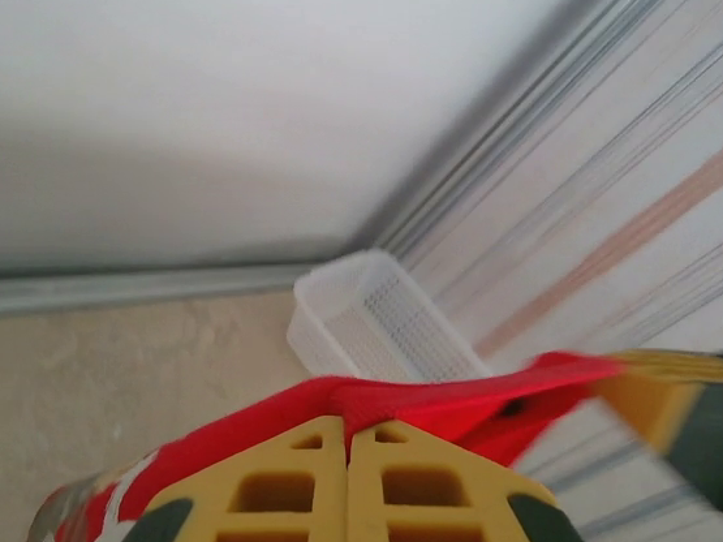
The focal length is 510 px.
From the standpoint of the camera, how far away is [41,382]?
1.679ft

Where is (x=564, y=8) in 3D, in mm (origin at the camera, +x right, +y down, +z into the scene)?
(302, -390, 745)

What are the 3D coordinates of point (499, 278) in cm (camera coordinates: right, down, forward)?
(22.4, 1.1, 83.6)

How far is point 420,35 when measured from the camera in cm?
64.7

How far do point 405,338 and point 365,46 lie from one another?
18.84 inches

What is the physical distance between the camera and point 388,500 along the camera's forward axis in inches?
2.91

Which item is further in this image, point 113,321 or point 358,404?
point 113,321

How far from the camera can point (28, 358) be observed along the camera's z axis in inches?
20.39

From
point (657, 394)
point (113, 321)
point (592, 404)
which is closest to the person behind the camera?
point (657, 394)

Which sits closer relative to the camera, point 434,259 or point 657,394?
point 657,394

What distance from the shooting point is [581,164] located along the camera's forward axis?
74.3 cm

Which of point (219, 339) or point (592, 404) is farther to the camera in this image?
point (592, 404)

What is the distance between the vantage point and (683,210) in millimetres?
669

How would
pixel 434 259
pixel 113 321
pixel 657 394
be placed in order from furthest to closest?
pixel 434 259
pixel 113 321
pixel 657 394

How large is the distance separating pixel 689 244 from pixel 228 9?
62.5 cm

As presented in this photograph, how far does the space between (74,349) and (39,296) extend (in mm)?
81

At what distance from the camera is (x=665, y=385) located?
0.22 m

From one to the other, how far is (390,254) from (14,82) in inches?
25.87

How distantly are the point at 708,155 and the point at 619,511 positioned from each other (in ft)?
1.63

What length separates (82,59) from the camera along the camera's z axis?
0.45 metres

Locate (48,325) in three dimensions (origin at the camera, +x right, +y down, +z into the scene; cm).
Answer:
(-35.0, 6.0, 55.3)

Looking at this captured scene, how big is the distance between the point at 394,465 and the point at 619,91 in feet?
2.54

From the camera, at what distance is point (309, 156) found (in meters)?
0.74
